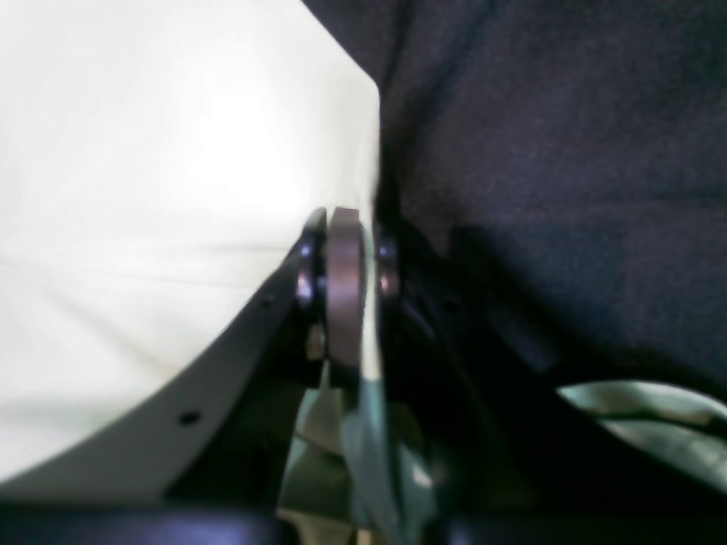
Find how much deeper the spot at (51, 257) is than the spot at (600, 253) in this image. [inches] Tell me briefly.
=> Approximately 1.7 inches.
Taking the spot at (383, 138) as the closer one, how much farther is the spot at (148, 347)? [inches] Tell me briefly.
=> About 1.0 inches.
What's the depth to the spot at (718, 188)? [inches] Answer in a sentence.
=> I'd estimate 3.7 inches.
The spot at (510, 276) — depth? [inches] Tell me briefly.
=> About 4.4 inches.
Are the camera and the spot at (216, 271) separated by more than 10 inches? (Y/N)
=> N
